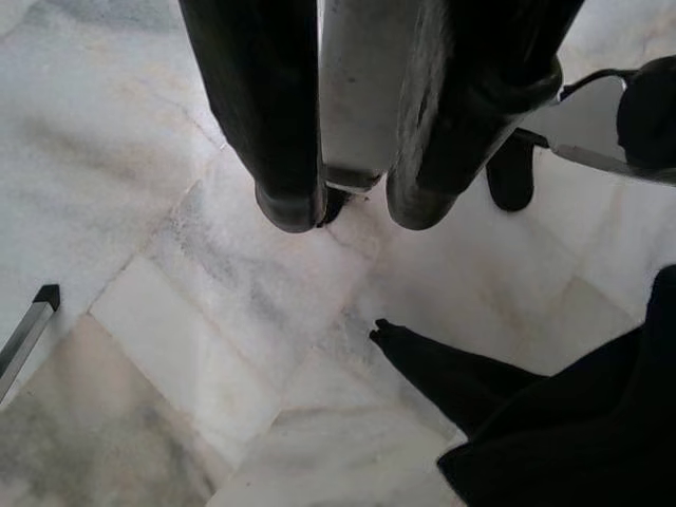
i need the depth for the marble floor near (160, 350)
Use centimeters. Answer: 58.7 cm
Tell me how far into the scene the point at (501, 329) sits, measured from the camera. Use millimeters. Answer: 626 mm
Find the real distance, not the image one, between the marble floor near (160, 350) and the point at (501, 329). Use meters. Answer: 0.503 m
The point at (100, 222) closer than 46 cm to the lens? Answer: no
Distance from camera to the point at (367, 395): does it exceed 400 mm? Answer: yes
